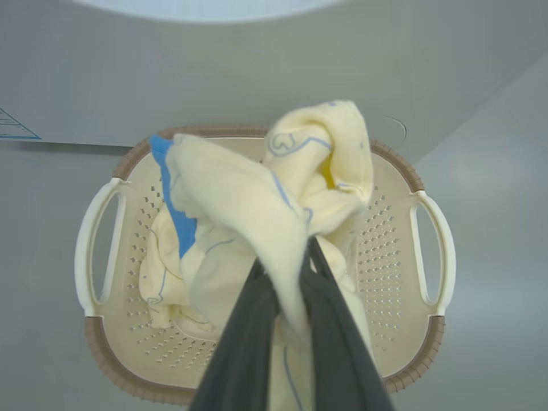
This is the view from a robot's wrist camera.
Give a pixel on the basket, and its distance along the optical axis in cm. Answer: x=406, y=377, 20.9cm
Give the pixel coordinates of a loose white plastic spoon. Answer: No loose white plastic spoon visible.
